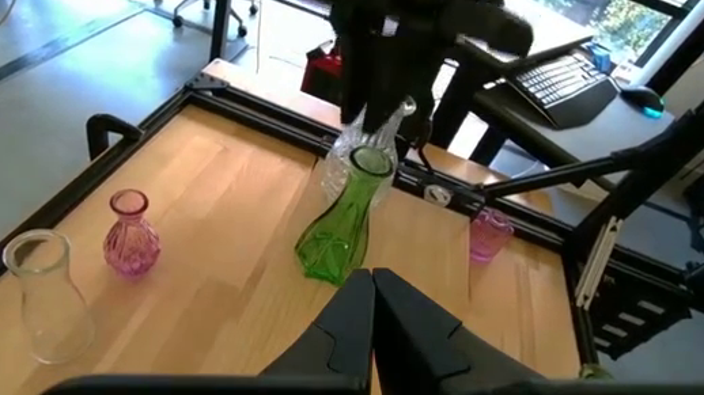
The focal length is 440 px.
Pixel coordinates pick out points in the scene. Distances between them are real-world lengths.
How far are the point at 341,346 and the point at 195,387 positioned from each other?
0.112ft

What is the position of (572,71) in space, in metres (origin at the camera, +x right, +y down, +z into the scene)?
(0.572, -0.328, 1.181)

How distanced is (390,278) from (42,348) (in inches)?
17.60

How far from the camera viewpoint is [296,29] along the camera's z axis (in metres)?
3.052

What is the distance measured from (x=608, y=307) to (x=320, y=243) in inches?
26.51

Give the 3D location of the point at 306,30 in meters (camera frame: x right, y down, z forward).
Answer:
(-0.323, -1.163, 3.077)

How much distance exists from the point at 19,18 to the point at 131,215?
2.516m

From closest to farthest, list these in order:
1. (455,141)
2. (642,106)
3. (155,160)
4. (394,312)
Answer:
(394,312)
(155,160)
(642,106)
(455,141)

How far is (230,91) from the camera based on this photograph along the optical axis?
2.631 feet

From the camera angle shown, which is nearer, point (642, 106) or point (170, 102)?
point (170, 102)

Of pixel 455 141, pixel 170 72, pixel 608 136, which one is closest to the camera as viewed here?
pixel 608 136

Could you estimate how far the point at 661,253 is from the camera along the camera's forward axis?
2437 millimetres

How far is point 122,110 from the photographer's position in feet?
6.459

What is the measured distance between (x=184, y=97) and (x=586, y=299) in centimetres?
74.6

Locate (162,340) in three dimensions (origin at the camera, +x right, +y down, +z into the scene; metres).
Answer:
(-0.205, 0.154, 0.458)

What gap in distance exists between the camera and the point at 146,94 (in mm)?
2108

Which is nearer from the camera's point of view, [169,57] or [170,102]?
[170,102]

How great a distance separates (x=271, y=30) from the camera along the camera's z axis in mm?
2926

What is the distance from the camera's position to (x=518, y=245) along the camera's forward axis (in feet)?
2.531

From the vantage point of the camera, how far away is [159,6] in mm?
2717

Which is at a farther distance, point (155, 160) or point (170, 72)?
point (170, 72)

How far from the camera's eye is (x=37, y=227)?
488 millimetres

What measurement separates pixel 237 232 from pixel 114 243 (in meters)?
0.167
